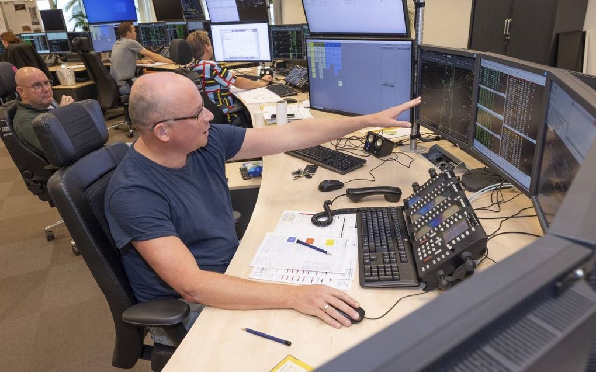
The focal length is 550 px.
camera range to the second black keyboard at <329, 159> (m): 2.37
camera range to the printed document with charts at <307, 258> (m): 1.64
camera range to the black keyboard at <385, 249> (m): 1.62
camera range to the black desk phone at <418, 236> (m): 1.60
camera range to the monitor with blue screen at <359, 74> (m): 2.58
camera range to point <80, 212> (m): 1.66
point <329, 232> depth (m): 1.77
